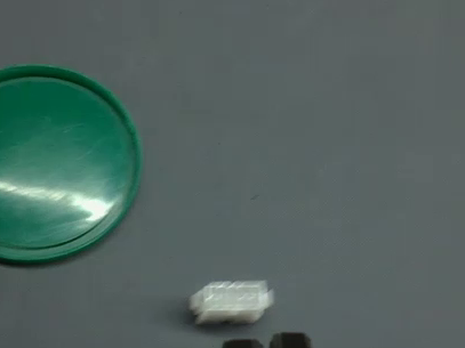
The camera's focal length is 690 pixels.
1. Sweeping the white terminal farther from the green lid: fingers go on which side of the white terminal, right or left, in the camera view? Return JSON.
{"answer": "left"}
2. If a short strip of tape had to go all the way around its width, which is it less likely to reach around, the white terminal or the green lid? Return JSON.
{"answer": "the green lid"}
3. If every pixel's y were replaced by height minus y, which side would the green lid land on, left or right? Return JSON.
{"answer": "left"}
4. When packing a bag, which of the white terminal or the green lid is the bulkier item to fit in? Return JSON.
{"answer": "the green lid"}
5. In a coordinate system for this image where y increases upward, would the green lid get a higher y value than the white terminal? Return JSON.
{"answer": "yes"}
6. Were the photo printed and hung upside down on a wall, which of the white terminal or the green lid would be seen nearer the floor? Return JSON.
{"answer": "the green lid"}
